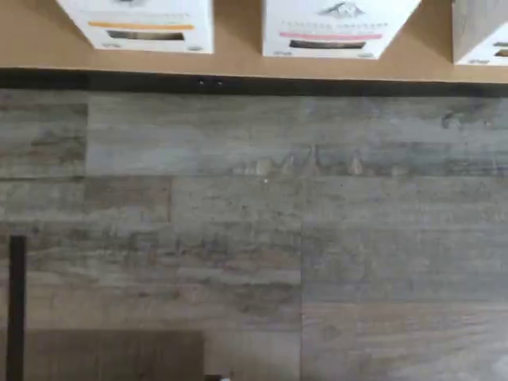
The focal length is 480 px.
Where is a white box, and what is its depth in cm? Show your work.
Location: (154, 25)
Opposite edges: (78, 26), (212, 26)
Apparent size = 212 - 78 = 134 px
Physical size ~ 12.0 cm
Distance = focal length * physical size / apparent size = 480 * 12.0 / 134 = 43.0 cm
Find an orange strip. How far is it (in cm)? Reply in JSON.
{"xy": [138, 27], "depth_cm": 43.3}
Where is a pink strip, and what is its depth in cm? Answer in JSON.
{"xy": [336, 37], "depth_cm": 43.4}
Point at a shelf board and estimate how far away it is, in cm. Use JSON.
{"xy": [40, 39], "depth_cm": 49.0}
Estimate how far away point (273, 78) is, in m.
0.506
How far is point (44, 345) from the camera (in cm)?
53.3
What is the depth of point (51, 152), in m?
0.551
